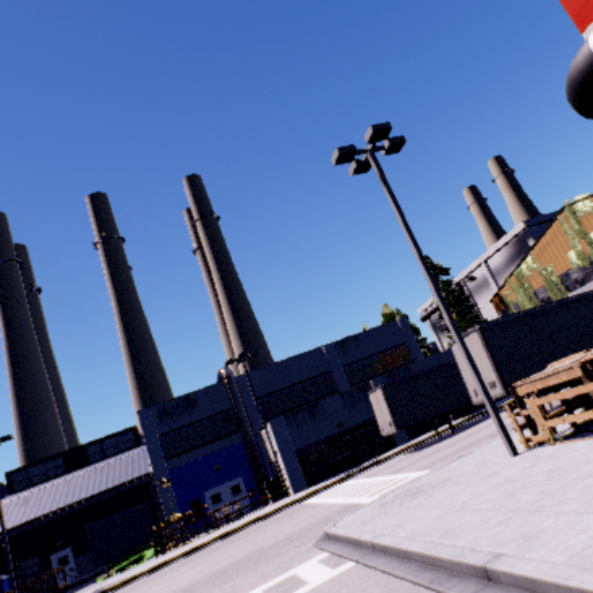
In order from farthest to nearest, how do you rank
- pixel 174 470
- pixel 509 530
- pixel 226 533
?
1. pixel 174 470
2. pixel 226 533
3. pixel 509 530

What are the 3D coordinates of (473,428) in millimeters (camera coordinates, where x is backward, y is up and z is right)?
(-28451, -7249, 10026)

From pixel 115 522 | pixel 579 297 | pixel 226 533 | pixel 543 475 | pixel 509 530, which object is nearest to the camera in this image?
pixel 509 530

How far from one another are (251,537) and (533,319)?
15875 millimetres

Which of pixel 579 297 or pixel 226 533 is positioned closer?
pixel 579 297

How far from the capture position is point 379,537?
1122cm

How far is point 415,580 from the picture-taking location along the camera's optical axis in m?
8.25

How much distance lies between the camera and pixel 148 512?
4817 cm

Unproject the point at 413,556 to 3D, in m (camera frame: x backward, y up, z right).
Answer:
(-9.15, -4.45, 2.10)

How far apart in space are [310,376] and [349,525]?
32.2m

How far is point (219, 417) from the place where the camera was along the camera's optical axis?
4445 centimetres

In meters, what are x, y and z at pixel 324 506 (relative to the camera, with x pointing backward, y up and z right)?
(-23.91, -9.23, 1.47)

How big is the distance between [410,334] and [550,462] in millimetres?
39055

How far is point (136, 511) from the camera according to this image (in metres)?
48.1

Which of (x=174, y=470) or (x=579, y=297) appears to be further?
(x=174, y=470)

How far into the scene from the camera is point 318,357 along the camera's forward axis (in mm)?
47385

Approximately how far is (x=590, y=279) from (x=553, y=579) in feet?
105

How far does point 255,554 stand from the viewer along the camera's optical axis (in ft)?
62.5

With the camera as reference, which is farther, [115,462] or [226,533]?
[115,462]

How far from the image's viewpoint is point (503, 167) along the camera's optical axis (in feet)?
220

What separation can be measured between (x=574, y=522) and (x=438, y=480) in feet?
28.3

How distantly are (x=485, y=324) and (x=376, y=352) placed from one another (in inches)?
1131

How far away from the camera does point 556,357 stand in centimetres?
2007
